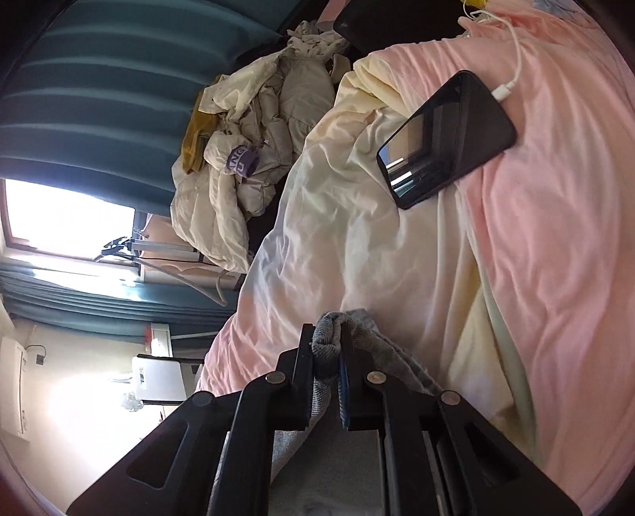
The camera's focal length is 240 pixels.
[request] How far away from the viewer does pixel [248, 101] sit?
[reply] 55.9 centimetres.
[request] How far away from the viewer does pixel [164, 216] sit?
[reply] 109.7 centimetres.
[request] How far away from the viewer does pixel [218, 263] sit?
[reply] 91.7 centimetres.
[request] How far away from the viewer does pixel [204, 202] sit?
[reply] 82.1 centimetres.
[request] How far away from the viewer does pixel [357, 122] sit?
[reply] 26.2 centimetres.
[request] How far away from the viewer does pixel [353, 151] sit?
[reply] 26.1 centimetres.
